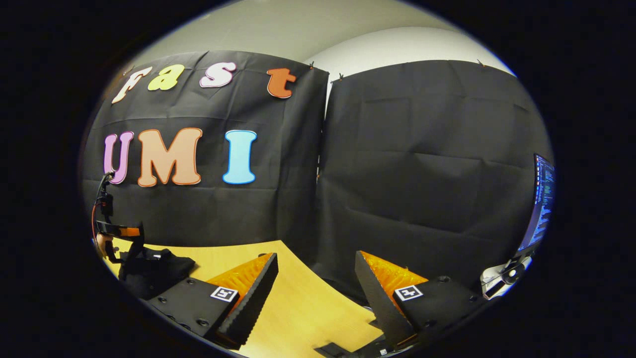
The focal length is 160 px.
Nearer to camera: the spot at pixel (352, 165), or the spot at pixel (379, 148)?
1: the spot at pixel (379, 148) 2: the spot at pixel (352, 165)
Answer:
1
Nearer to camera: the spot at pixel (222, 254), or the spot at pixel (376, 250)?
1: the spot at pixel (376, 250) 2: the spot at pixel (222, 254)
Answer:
2
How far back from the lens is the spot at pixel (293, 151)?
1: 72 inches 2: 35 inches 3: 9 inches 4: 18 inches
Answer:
2
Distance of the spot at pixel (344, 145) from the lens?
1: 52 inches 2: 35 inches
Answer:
2
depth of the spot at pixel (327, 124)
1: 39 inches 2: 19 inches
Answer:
1
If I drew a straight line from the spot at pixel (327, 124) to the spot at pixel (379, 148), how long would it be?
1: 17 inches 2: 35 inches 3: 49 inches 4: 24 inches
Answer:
1
